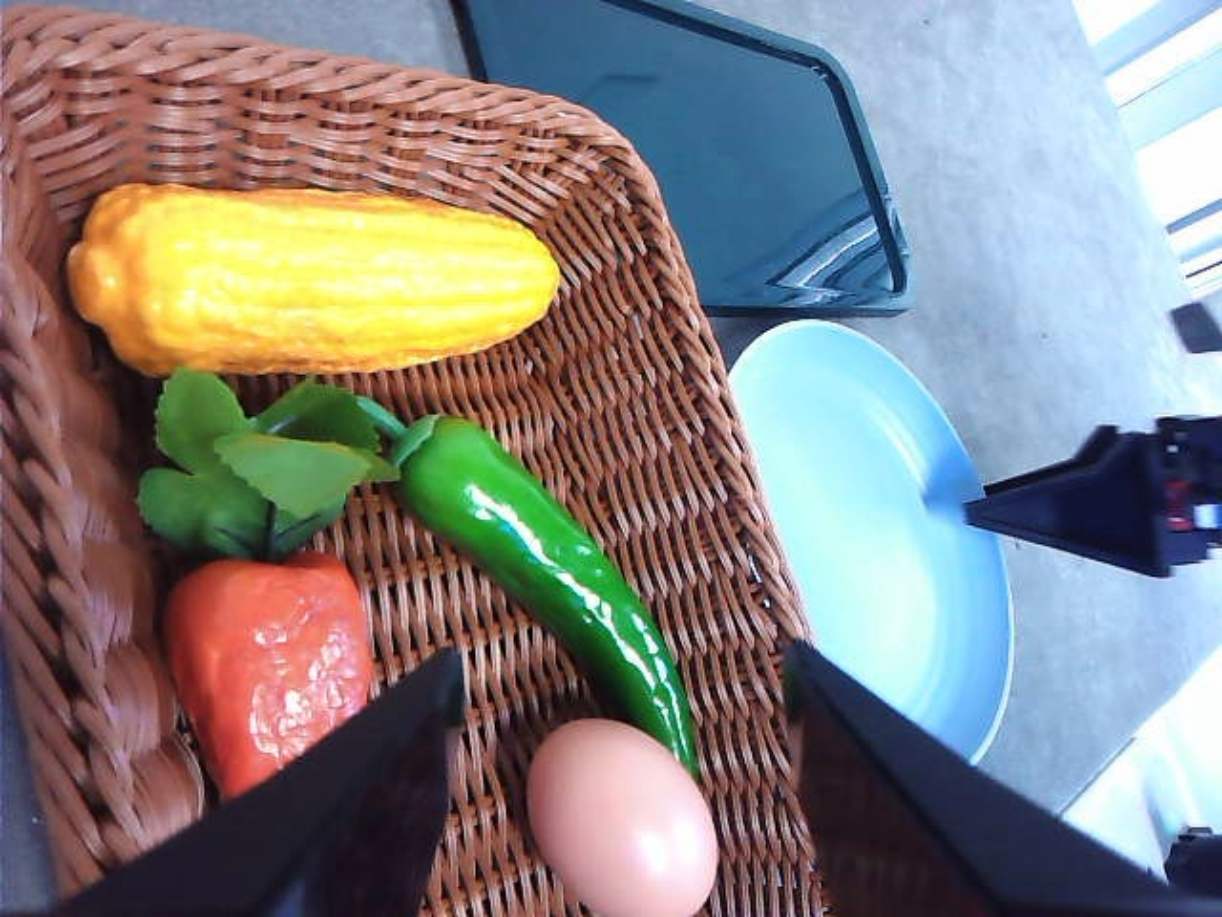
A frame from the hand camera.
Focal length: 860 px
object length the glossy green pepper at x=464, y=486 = 11.6 cm
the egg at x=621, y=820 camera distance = 22.6 cm
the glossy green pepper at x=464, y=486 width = 2.7 cm
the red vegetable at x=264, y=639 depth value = 18.3 cm
